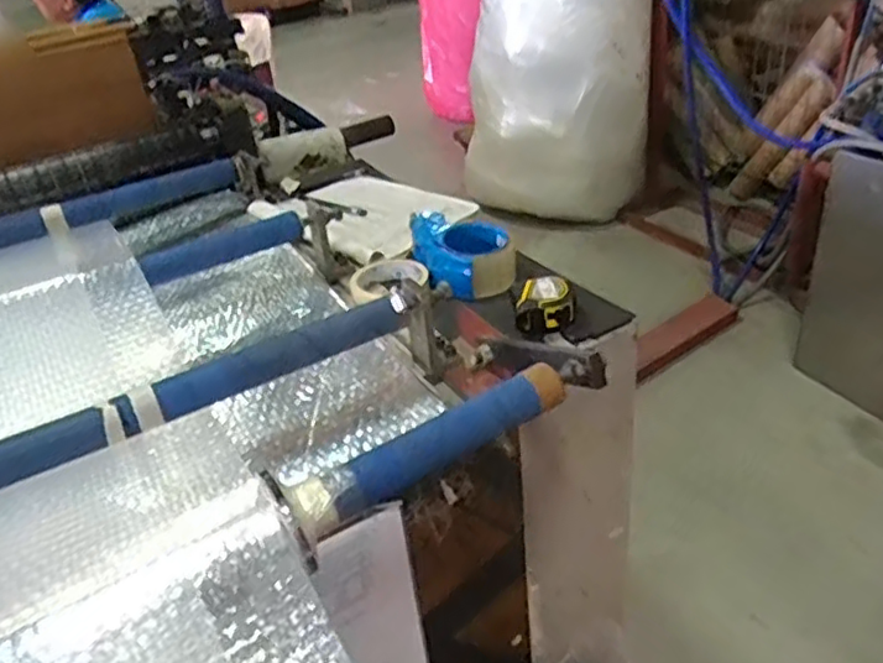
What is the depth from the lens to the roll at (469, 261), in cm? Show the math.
Edge pixels: (412, 253), (516, 253)
Real size across the view ≈ 12.6 cm
Size in the image = 516 − 412 = 104 px
Focal length ≈ 740 px
Distance = focal length × real size / size in the image = 740 × 12.6 / 104 = 89.7 cm
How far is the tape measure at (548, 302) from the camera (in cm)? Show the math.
Edge pixels: (544, 275), (544, 335)
Real size across the view ≈ 6.5 cm
Size in the image = 335 − 275 = 60 px
Distance = focal length × real size / size in the image = 740 × 6.5 / 60 = 80.2 cm
